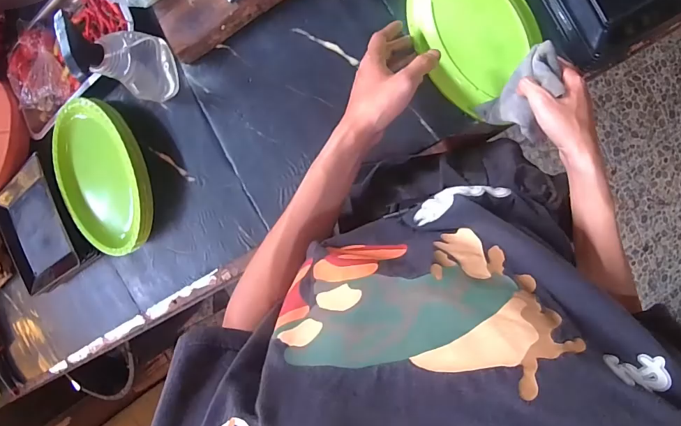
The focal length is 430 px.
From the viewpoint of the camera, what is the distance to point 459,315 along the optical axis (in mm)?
251

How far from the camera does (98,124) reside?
55.1 centimetres

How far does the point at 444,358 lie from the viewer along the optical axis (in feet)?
0.748

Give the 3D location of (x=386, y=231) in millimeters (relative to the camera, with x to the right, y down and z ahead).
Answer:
(42, 17, 392)

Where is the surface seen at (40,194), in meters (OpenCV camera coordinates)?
(-0.499, -0.016, 0.580)

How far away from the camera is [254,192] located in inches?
23.48

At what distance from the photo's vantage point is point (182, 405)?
325 millimetres

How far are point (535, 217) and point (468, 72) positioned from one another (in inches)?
8.84

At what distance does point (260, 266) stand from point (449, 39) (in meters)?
0.349

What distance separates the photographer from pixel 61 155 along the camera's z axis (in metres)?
0.569

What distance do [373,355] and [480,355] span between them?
0.211 ft

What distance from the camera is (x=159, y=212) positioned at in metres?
0.622

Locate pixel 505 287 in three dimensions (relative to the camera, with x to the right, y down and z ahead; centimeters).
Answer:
(10.9, 5.2, 27.0)

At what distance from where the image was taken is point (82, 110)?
54.6cm

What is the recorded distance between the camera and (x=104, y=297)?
674 mm

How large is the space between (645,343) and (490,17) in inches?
16.37
